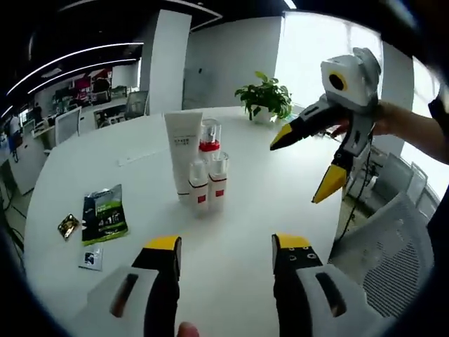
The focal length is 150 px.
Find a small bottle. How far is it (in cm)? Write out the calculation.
Position in the image: (198, 180)
Edge pixels: (190, 187), (208, 187)
Span in pixels = 208 - 190 = 18 px
Real span ≈ 2.9 cm
Distance = focal length * real span / span in pixels = 150 * 2.9 / 18 = 24.2 cm
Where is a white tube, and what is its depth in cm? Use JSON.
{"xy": [183, 126], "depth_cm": 21.3}
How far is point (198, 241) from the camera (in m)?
0.23
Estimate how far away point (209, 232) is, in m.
0.25
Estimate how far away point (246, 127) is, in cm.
83.3
